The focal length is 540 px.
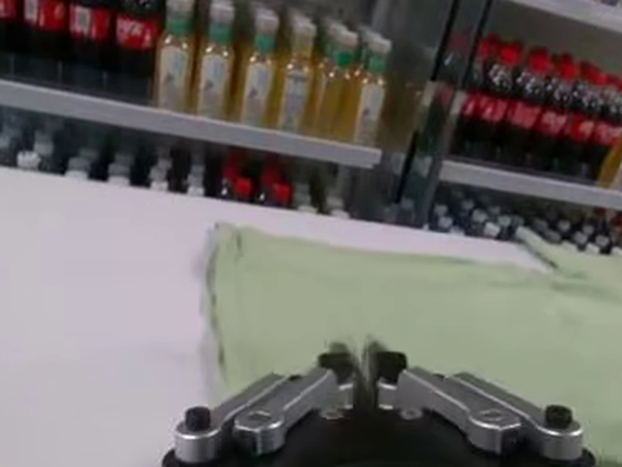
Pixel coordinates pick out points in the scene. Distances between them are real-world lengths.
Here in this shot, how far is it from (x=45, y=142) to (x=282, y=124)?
1.534 ft

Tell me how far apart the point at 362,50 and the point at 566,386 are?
79.6 cm

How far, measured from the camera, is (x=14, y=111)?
43.69 inches

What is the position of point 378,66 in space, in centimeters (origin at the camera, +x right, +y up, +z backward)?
(12.7, 31.1, -100.4)

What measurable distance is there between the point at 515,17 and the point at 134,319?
128.2 centimetres

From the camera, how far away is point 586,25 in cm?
133.7

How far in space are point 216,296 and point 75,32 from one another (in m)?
0.725

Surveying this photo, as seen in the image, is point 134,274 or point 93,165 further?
point 93,165

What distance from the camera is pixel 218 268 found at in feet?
1.264

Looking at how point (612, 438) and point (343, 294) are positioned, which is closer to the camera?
point (612, 438)

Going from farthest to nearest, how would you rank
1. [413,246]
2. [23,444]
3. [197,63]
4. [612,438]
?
[197,63] > [413,246] > [612,438] > [23,444]

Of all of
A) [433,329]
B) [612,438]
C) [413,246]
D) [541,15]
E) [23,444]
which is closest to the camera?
[23,444]

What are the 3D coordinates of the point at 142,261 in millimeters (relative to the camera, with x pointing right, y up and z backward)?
(-116, -19, -378)

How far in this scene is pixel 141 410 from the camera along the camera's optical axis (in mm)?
263

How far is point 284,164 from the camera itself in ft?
4.010

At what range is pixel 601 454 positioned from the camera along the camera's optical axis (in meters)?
0.301

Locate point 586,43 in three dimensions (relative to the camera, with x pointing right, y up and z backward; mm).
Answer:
(721, 496, -1375)

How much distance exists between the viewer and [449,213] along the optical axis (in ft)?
4.205

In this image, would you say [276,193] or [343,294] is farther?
[276,193]

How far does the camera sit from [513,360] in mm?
369

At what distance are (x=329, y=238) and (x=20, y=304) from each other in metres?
0.247

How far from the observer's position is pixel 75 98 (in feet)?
2.991

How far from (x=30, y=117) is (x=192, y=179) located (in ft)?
1.157
